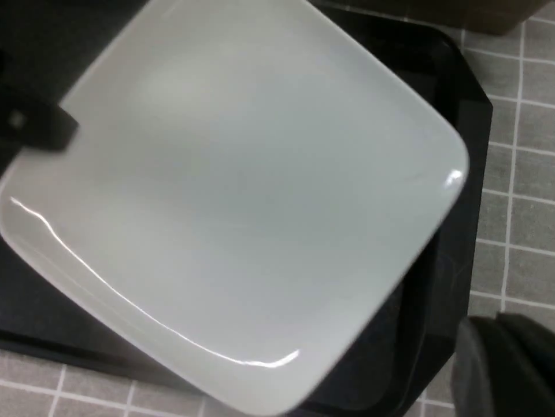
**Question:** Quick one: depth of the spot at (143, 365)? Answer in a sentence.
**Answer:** Its depth is about 14.0 inches.

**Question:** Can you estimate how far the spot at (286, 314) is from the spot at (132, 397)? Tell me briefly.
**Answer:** Looks like 5.7 inches.

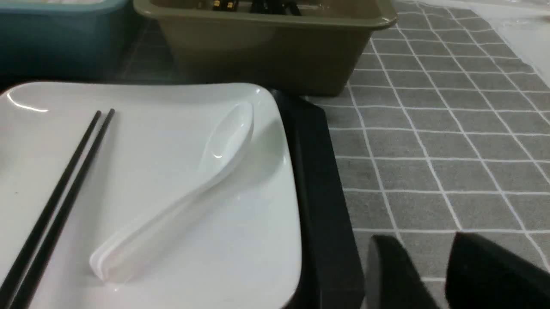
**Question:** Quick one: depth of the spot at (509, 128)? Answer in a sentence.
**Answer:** Its depth is about 15.1 inches.

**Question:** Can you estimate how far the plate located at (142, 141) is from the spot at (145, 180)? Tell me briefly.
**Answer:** Looks like 1.9 inches.

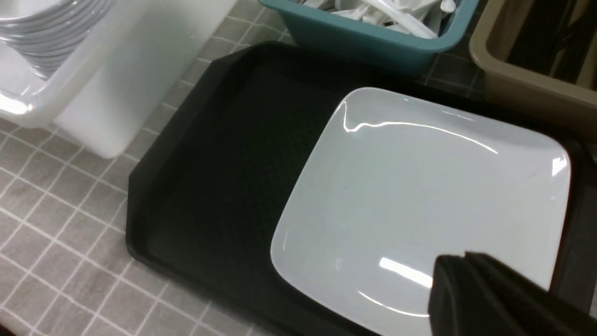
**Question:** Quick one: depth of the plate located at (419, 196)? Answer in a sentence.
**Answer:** Its depth is about 16.8 inches.

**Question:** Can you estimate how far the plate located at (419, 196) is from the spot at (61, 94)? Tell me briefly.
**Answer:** Looks like 13.4 inches.

